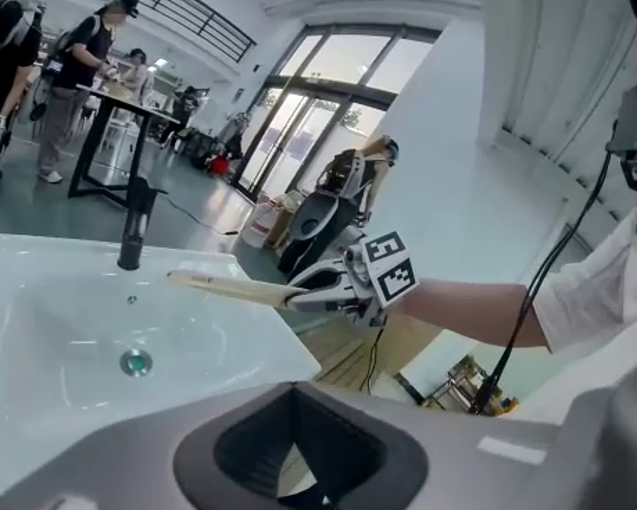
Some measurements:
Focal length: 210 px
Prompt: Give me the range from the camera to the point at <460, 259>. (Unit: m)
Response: 1.98

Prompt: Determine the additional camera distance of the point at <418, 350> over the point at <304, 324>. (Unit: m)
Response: 0.48

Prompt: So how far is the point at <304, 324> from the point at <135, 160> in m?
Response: 1.76

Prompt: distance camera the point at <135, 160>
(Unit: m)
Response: 1.14

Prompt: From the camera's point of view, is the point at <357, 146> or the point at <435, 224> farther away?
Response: point at <357, 146>

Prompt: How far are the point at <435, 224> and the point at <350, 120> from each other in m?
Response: 2.27

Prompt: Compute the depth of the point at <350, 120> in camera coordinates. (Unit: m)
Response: 3.21

